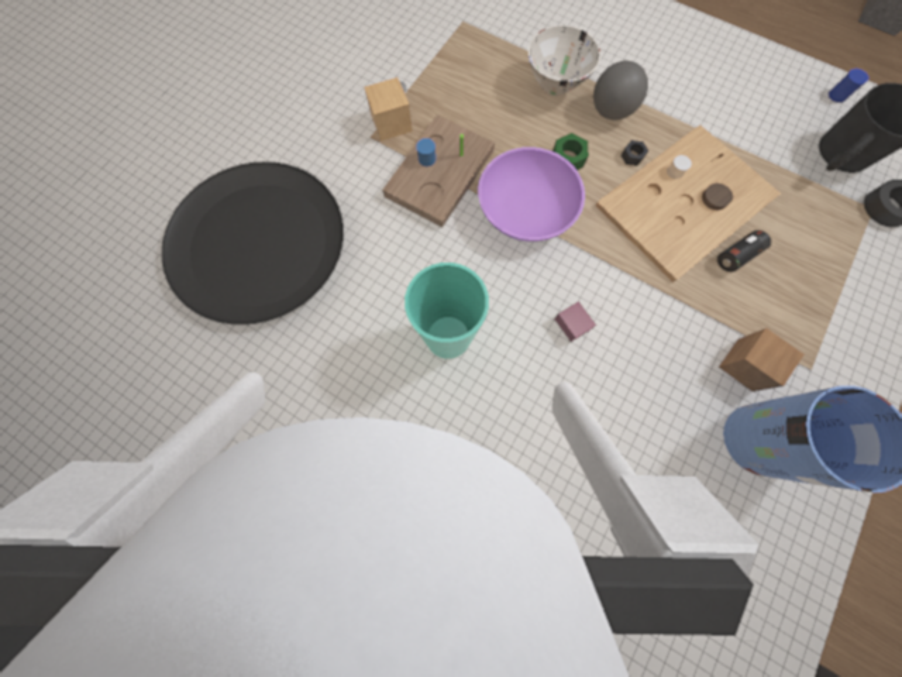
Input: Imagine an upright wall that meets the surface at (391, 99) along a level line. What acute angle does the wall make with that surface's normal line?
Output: 0 degrees
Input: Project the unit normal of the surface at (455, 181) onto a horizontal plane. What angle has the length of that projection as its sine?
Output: 0 degrees
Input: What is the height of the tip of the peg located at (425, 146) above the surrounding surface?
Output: 2 centimeters
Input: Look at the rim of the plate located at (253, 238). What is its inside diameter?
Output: 20 centimeters
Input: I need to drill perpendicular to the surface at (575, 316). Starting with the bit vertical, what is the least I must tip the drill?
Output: 0 degrees
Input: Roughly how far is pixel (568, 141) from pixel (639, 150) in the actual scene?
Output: 9 centimeters
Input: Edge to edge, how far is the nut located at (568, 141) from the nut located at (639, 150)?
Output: 5 centimeters
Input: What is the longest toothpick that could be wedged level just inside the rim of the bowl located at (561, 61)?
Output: 8 centimeters
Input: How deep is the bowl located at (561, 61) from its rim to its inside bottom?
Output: 4 centimeters
